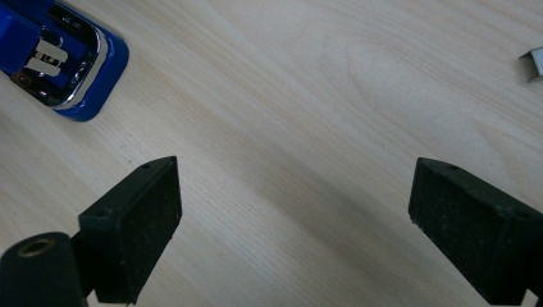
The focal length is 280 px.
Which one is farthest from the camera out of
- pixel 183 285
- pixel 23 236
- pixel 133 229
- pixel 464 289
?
pixel 23 236

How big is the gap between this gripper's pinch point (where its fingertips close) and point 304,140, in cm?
3.5

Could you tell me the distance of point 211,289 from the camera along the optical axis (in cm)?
14.7

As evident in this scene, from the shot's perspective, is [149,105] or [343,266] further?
[149,105]

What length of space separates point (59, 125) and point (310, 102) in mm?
156

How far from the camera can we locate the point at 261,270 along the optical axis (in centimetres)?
14.2

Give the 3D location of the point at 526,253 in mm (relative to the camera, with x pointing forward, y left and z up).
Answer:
(62, -57, -22)

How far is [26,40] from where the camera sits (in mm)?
122

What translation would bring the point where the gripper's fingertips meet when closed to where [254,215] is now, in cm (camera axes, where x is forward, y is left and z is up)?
(3.3, 1.8, -2.6)

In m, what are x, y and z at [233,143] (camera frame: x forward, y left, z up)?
(0.150, 0.020, 0.005)

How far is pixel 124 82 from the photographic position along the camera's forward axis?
16.7cm

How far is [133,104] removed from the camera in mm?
164

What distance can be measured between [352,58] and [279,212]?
88 mm

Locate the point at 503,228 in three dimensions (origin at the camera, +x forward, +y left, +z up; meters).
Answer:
(0.062, -0.052, -0.017)

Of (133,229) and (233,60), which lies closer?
(133,229)

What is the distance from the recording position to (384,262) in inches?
5.17

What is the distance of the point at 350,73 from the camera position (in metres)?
0.142

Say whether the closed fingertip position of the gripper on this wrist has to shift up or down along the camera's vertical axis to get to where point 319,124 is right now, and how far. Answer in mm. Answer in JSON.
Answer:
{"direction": "up", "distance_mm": 21}

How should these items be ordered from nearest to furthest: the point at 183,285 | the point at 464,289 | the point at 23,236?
1. the point at 464,289
2. the point at 183,285
3. the point at 23,236

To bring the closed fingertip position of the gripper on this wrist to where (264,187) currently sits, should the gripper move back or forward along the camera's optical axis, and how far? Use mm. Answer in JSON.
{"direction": "forward", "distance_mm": 33}

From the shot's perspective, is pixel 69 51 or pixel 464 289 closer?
pixel 464 289

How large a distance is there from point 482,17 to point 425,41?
0.027m

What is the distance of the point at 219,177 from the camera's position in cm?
15.0

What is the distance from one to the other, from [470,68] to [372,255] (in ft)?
0.330

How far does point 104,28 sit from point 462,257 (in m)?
0.213

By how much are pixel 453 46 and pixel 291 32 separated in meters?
0.080

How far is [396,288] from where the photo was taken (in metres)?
0.130
